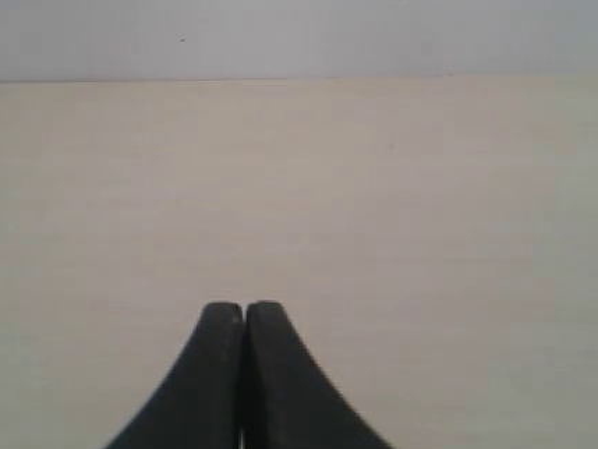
depth at the tabletop near (466,246): 0.464 m
camera-to-spot at pixel (67,286) distance: 0.428 m
camera range to the spot at pixel (57,49): 0.664 m
measured distance the tabletop near (466,246) to the spot at pixel (271,28): 0.307 m
distance from camera to the spot at pixel (173,384): 0.090 m
farther of the spot at pixel (115,244) and the spot at pixel (271,28): the spot at pixel (271,28)
